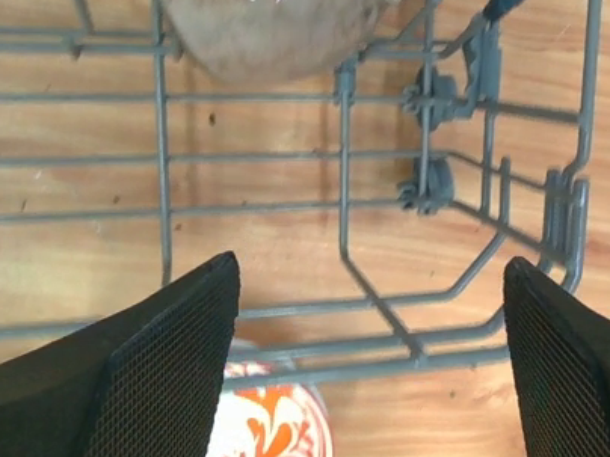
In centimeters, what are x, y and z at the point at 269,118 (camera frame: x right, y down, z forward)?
(-1.8, -6.0, 35.5)

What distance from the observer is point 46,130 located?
0.338m

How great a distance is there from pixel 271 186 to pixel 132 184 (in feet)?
0.235

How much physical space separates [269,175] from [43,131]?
0.372ft

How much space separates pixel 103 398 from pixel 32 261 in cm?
28.8

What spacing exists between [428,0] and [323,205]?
0.413 feet

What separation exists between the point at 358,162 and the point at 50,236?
0.541 ft

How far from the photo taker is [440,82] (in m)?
0.338

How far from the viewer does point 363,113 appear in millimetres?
363

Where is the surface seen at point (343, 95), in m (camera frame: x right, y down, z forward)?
(0.020, -0.068, 0.329)

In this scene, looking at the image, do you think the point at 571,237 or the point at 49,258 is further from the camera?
the point at 49,258

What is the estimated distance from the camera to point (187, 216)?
360 mm

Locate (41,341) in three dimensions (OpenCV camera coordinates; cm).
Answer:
(-13.4, 5.8, 36.3)

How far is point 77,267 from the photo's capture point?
0.357 metres

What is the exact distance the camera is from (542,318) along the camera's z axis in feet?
0.351

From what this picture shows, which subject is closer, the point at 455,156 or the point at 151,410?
the point at 151,410

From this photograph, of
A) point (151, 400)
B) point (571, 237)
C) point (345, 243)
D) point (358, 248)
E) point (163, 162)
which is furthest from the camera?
point (358, 248)

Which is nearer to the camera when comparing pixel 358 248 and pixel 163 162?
pixel 163 162

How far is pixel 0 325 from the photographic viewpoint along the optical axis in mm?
358

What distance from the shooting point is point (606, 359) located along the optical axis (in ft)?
0.274

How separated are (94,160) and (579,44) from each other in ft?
0.933

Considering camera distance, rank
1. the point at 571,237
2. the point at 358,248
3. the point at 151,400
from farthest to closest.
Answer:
the point at 358,248 > the point at 571,237 > the point at 151,400

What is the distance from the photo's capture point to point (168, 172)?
1.161 feet
